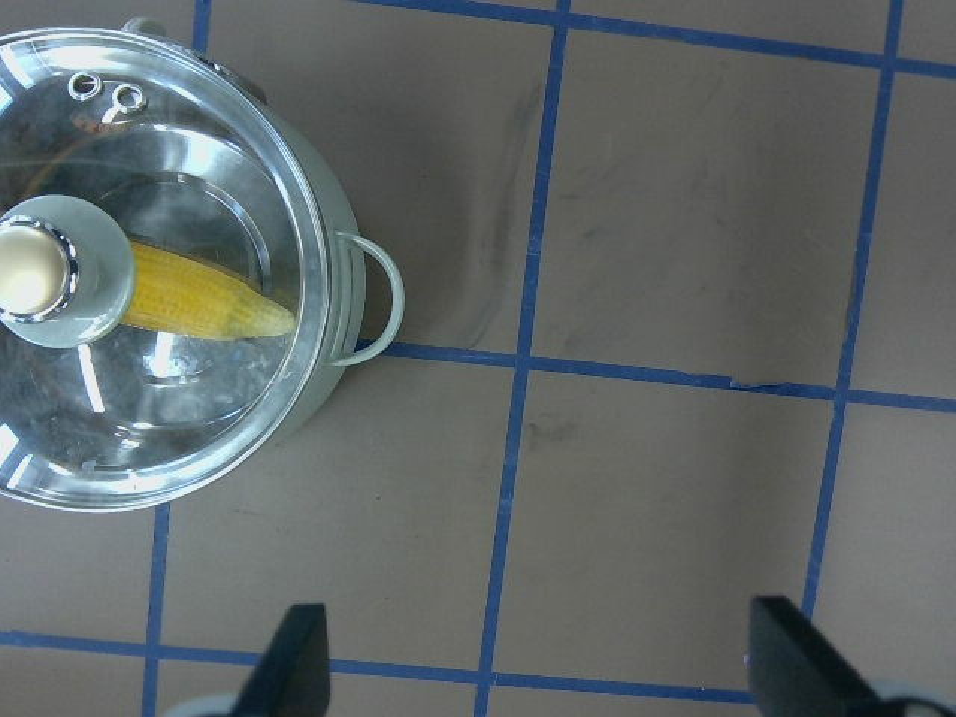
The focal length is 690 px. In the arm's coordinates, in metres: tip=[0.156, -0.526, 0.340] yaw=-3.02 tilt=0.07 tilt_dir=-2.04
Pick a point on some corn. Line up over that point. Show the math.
Corn: pixel (226, 293)
Spot straight below the gripper: (482, 423)
Error right in the picture ≈ -0.149 m
Error up in the picture ≈ 0.090 m
Picture right, in the arm's axes = (cos(yaw), sin(yaw)) = (cos(-3.02), sin(-3.02)) = (-0.993, -0.121)
Picture up, in the arm's axes = (-sin(yaw), cos(yaw)) = (0.121, -0.993)
Move = error right × picture right + error up × picture up = -0.149 × (-0.993, -0.121) + 0.090 × (0.121, -0.993) = (0.159, -0.071) m
Target = tip + move = (0.156, -0.526) + (0.159, -0.071) = (0.315, -0.597) m
Distance to move = √(0.159² + (-0.071)²) = 0.174 m
Already lined up (within 0.02 m)? 0.174 ≥ 0.02, so no
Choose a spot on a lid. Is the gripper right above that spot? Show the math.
Lid: pixel (166, 405)
Spot straight below the gripper: (482, 423)
Error right in the picture ≈ -0.191 m
Error up in the picture ≈ 0.024 m
Picture right, in the arm's axes = (cos(yaw), sin(yaw)) = (cos(-3.02), sin(-3.02)) = (-0.993, -0.121)
Picture up, in the arm's axes = (-sin(yaw), cos(yaw)) = (0.121, -0.993)
Move = error right × picture right + error up × picture up = -0.191 × (-0.993, -0.121) + 0.024 × (0.121, -0.993) = (0.193, -0.001) m
Target = tip + move = (0.156, -0.526) + (0.193, -0.001) = (0.349, -0.527) m
Distance to move = √(0.193² + (-0.001)²) = 0.193 m
Lined up (within 0.02 m)? 0.193 ≥ 0.02, so no
